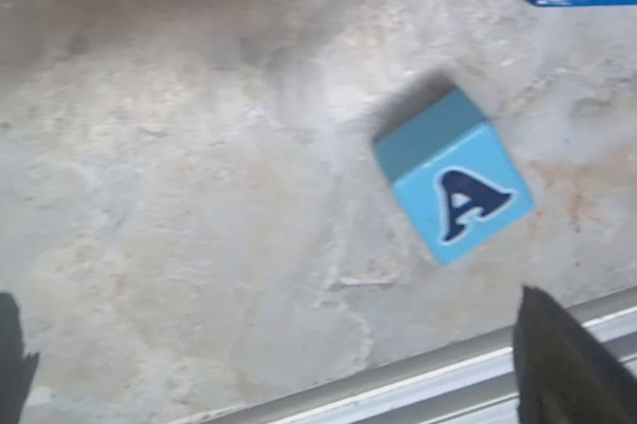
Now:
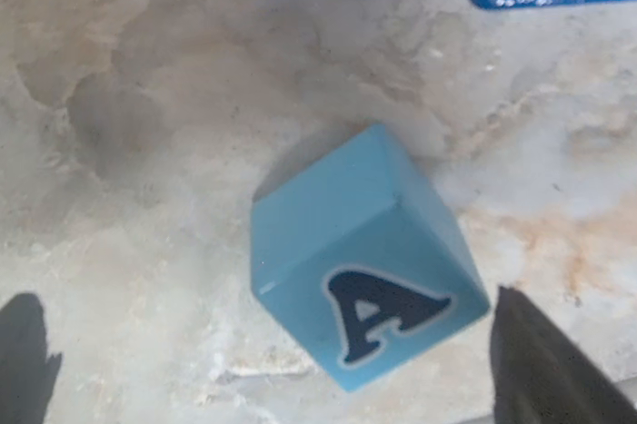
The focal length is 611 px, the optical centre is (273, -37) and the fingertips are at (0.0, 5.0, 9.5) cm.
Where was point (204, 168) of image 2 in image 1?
[343, 117]
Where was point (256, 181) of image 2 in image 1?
[377, 127]
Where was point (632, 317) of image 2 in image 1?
[614, 243]
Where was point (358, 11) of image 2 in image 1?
[452, 13]
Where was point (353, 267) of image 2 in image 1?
[455, 168]
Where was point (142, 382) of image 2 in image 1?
[275, 289]
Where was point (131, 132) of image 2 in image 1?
[301, 89]
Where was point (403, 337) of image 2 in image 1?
[482, 221]
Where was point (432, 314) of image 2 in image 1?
[501, 204]
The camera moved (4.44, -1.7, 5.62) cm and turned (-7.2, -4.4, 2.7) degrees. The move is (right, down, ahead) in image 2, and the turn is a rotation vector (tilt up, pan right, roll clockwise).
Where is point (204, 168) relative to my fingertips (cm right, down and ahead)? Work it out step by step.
Match in image 1: (343, 117)
Lens distortion: small
Corrected for the turn = (343, 117) rotated by (7.2, 4.4, -2.7) degrees = (394, 34)
Disparity in x = 394 - 204 = 190 px
Pixels from centre = 394 - 273 = 121 px
Depth = (focal length * move right - pixels from centre * move ahead) / disparity = (611 * 4.44 - 121 * 5.62) / 190 = (2712.84 - 680.02) / 190 = 2032.82 / 190 = 10.7 cm
Right of the camera: about -1.2 cm
Down from the camera: about 3.3 cm
Offset = (right, down, depth) - fingertips = (-1.2, 3.3, 10.7) - (0.0, 5.0, 9.5) = (-1.2, -1.7, 1.2) cm
Would closing now pinch that exact spot? no
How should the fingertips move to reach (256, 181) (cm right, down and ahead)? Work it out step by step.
Match in image 1: (377, 127)
Lens distortion: small
Corrected for the turn = (377, 127) rotated by (7.2, 4.4, -2.7) degrees = (429, 43)
Disparity in x = 429 - 256 = 173 px
Pixels from centre = 429 - 273 = 156 px
Depth = (focal length * move right - pixels from centre * move ahead) / disparity = (611 * 4.44 - 156 * 5.62) / 173 = (2712.84 - 876.72) / 173 = 1836.12 / 173 = 10.6 cm
Right of the camera: about -0.3 cm
Down from the camera: about 3.5 cm
Offset = (right, down, depth) - fingertips = (-0.3, 3.5, 10.6) - (0.0, 5.0, 9.5) = (-0.3, -1.5, 1.1) cm
Would closing now pinch that exact spot? no
